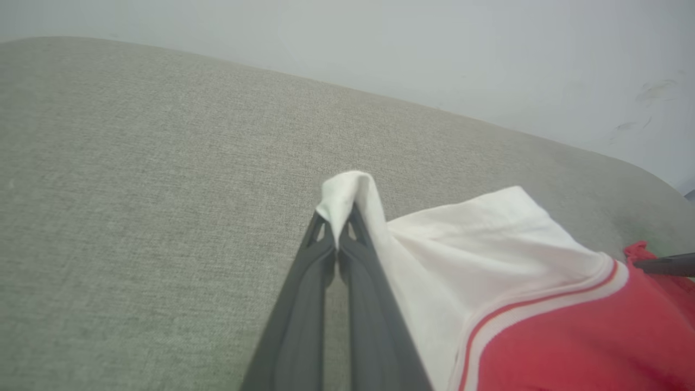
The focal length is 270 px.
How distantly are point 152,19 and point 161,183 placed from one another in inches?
17.91

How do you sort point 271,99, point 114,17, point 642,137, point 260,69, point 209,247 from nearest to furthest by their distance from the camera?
point 209,247
point 271,99
point 260,69
point 114,17
point 642,137

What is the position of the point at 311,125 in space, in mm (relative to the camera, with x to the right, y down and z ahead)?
(-34, -59, 265)

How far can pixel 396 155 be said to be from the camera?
0.261m

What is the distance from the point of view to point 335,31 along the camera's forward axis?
46.9 cm

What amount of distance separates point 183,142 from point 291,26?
1.168 feet

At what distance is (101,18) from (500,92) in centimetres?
76.9

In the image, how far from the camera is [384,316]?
6.1cm

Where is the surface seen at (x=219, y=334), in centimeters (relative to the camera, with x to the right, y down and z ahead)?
(-5.9, 7.0, 12.3)

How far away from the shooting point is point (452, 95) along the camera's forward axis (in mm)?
559

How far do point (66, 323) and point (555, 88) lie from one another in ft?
2.521

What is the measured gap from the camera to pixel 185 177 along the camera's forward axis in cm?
18.0

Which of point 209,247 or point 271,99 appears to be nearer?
point 209,247

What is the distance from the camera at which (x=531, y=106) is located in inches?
22.86

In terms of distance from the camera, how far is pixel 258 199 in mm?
182

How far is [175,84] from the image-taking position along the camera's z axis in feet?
0.864

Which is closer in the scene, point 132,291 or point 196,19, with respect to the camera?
point 132,291
